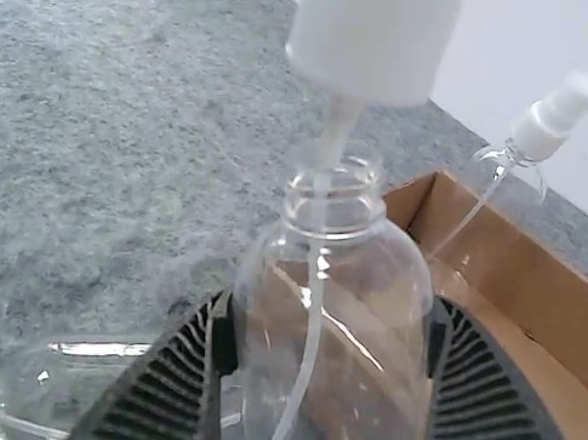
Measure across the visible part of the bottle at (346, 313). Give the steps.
True size ≈ 4.3 cm
Edge pixels: (235, 313), (429, 313)
Size in pixels = 429 − 235 = 194 px
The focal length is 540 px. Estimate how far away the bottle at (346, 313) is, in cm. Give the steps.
Depth = focal length × true size / size in pixels = 540 × 4.3 / 194 = 12.0 cm
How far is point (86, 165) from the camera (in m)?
0.310
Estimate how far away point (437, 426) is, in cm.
8.9
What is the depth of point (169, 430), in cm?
8.7
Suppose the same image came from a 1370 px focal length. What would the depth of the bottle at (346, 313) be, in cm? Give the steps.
Depth = focal length × true size / size in pixels = 1370 × 4.3 / 194 = 30.4 cm
